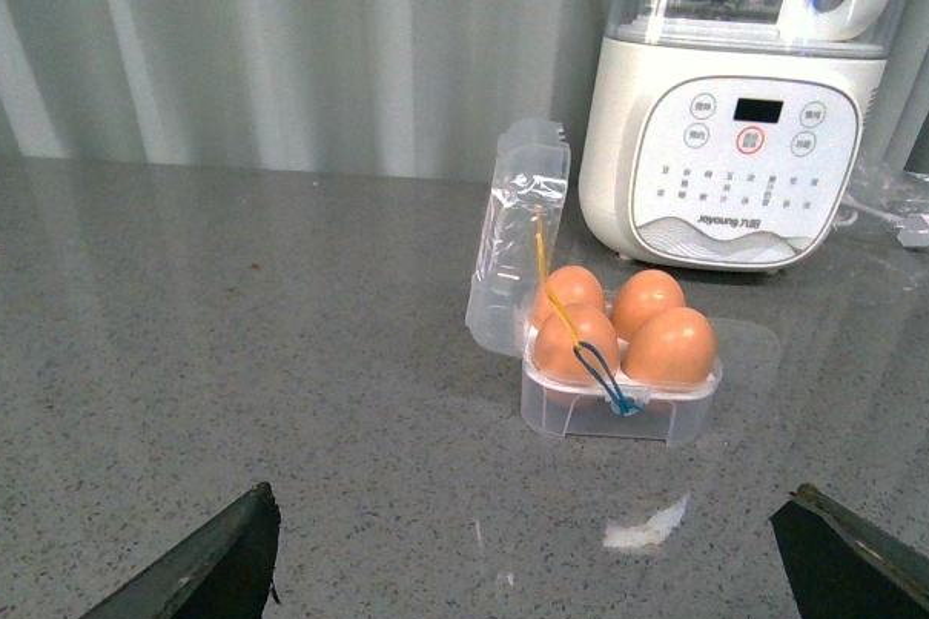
(1) Robot, how far are your fingertips from the white kitchen machine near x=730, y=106 in cm? Round it. Tell me briefly.
Solution: 42 cm away.
